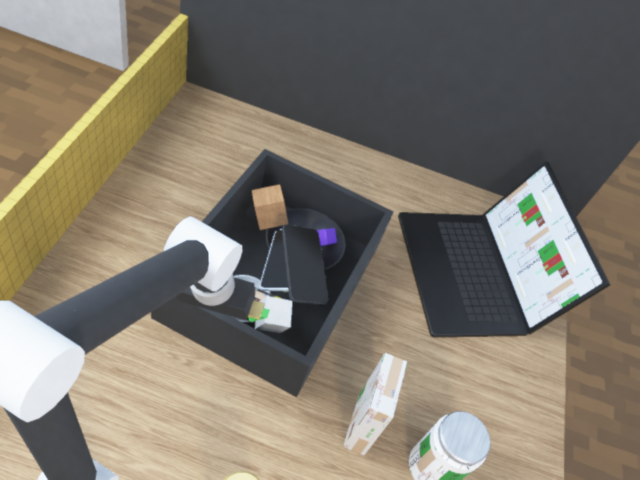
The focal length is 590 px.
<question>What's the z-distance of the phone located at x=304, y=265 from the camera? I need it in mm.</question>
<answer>1083 millimeters</answer>
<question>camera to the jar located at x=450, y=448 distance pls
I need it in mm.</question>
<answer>877 millimeters</answer>
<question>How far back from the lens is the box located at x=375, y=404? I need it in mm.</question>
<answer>875 millimeters</answer>
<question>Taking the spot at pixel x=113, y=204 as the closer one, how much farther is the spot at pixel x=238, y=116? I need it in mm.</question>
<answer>246 millimeters</answer>
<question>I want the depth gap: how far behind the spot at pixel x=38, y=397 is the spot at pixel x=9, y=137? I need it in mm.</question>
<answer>1778 millimeters</answer>
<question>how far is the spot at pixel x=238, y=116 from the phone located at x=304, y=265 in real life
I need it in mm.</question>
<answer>545 millimeters</answer>
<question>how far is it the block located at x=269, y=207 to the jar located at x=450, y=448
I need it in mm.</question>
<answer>551 millimeters</answer>
